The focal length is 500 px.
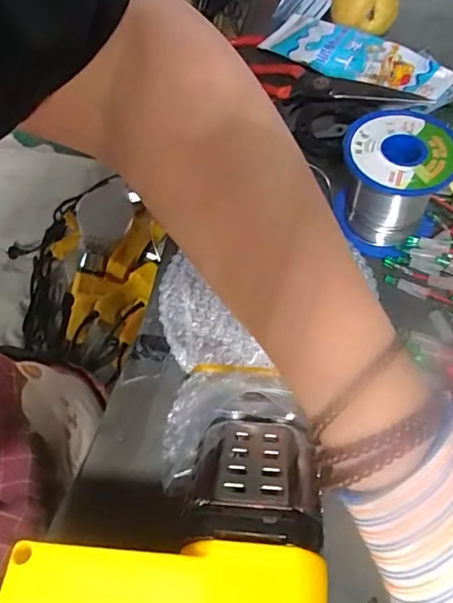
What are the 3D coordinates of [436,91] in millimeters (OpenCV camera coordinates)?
(164, -164, 374)

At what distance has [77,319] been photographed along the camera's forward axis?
108.0 cm

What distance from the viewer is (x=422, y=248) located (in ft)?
1.00

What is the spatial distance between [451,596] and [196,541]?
0.292 ft

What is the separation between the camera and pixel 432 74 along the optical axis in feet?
1.24

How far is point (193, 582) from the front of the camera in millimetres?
183

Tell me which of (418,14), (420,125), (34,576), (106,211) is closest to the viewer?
(34,576)

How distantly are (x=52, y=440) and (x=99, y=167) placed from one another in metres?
1.17

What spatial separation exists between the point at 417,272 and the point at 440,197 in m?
0.06

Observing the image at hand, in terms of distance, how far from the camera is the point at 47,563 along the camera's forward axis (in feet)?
0.62

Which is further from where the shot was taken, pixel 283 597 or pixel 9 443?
pixel 9 443

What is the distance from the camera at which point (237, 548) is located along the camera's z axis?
18.9 centimetres

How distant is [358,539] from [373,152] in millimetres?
200

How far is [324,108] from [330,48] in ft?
0.17

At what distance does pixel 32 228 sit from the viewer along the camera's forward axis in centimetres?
129.9

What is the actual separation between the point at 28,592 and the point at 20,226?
125.9 cm

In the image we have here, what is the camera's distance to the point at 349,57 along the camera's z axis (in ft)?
1.26

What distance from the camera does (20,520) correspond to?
30.2cm

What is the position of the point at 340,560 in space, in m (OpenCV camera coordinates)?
(0.051, 0.116, 0.226)

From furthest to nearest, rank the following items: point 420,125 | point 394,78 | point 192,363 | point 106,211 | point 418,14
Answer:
point 106,211 → point 418,14 → point 394,78 → point 420,125 → point 192,363

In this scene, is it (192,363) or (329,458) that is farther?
(192,363)

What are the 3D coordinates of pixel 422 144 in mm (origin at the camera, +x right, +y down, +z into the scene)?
(112, -90, 277)

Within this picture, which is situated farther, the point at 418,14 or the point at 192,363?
the point at 418,14
